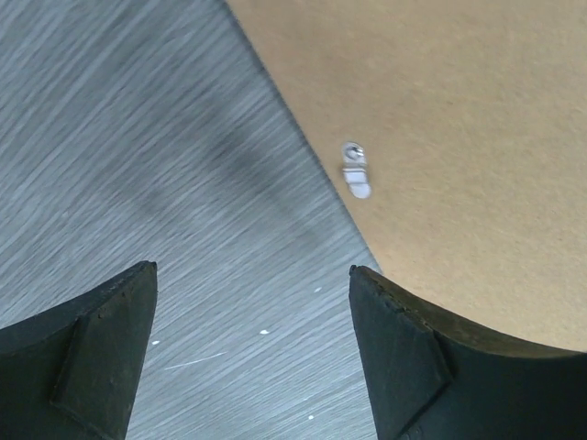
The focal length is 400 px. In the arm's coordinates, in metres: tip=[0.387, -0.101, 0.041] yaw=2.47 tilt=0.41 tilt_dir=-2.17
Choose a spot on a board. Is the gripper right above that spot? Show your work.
Board: at (493, 137)
Going straight down, the gripper lands at: (254, 240)
Gap right in the picture ≈ 0.089 m
Gap up in the picture ≈ 0.045 m
Picture right, in the arm's axes = (cos(yaw), sin(yaw)) = (cos(2.47), sin(2.47)) = (-0.783, 0.622)
Picture up, in the arm's axes = (-sin(yaw), cos(yaw)) = (-0.622, -0.783)
Move = gap right × picture right + gap up × picture up = 0.089 × (-0.783, 0.622) + 0.045 × (-0.622, -0.783) = (-0.098, 0.020) m
Target = tip + move = (0.387, -0.101) + (-0.098, 0.020) = (0.289, -0.081) m
Length of the move = √((-0.098)² + 0.020²) = 0.100 m
Lined up (within 0.02 m)? 0.100 ≥ 0.02, so no
